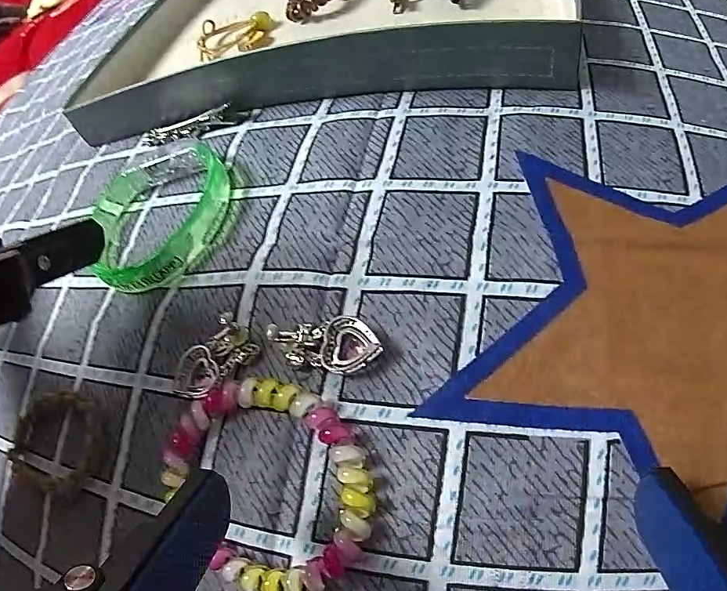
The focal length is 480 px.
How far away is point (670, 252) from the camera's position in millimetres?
136

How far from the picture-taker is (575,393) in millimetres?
124

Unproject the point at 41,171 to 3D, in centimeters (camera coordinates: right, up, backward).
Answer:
(-23.8, 9.5, -28.8)

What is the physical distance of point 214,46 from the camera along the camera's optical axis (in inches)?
11.19

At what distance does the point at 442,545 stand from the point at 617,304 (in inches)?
3.48

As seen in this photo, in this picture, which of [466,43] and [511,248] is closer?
[511,248]

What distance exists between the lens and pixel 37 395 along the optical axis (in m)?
0.183

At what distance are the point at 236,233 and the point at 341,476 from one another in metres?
0.108

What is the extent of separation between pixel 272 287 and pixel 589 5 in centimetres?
23.4

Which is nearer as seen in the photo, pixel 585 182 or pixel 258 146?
pixel 585 182

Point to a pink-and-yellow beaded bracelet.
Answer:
(280, 484)

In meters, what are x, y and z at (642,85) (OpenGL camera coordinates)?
(0.122, 0.100, -0.178)

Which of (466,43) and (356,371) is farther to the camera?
(466,43)

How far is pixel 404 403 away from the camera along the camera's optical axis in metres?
0.137

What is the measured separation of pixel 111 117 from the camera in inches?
9.60

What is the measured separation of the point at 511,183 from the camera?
165 mm

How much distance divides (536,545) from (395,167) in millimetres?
141

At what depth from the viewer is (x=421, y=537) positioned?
116mm
